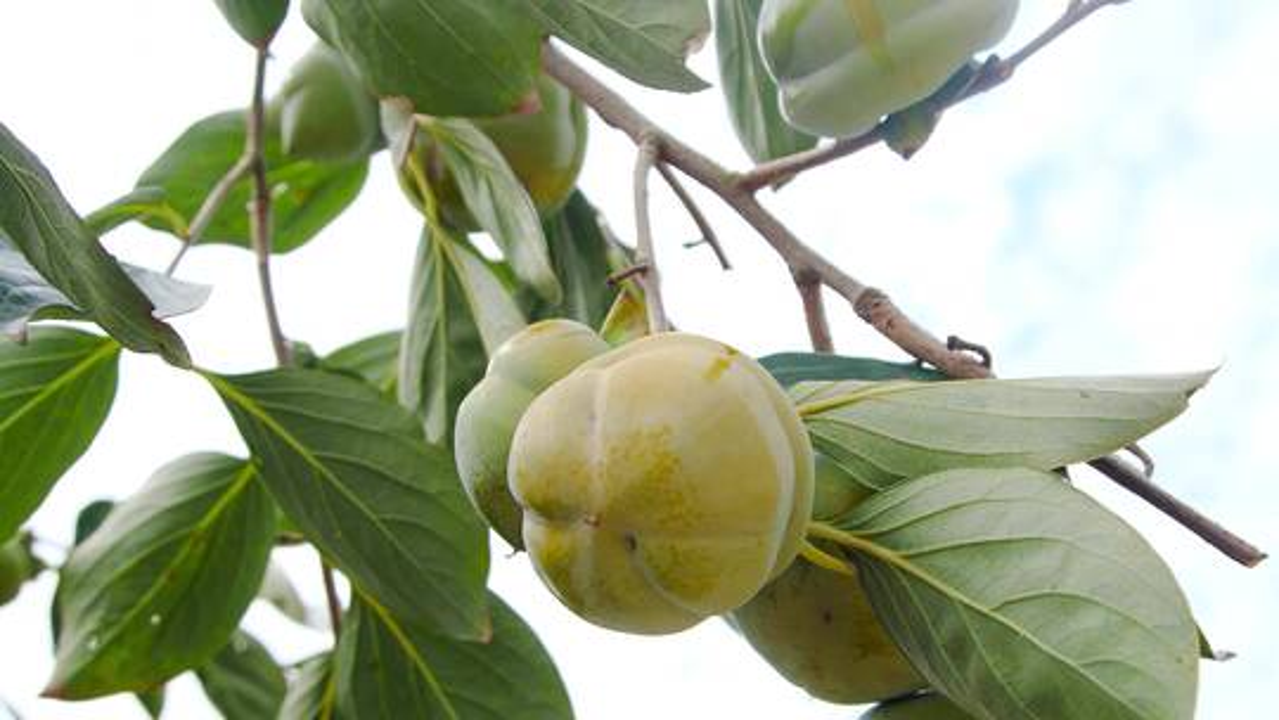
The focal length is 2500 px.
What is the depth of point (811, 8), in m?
0.580
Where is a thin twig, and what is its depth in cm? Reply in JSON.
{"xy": [842, 278], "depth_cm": 59.8}
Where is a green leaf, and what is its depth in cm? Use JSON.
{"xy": [986, 420], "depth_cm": 55.8}
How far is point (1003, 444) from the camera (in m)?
0.554
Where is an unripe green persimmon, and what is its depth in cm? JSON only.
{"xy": [662, 484], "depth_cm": 48.9}
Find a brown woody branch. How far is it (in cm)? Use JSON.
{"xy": [264, 209], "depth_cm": 80.7}
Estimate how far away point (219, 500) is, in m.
0.788
